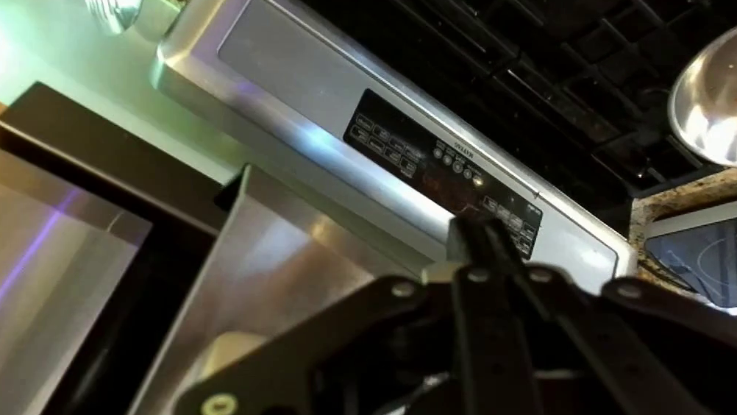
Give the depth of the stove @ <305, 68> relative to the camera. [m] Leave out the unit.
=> 0.655
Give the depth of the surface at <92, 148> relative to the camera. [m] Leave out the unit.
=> 0.252
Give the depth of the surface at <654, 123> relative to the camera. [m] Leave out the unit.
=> 0.811
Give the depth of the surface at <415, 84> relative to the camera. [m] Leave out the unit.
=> 0.727
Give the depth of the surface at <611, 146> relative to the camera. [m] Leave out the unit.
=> 0.881
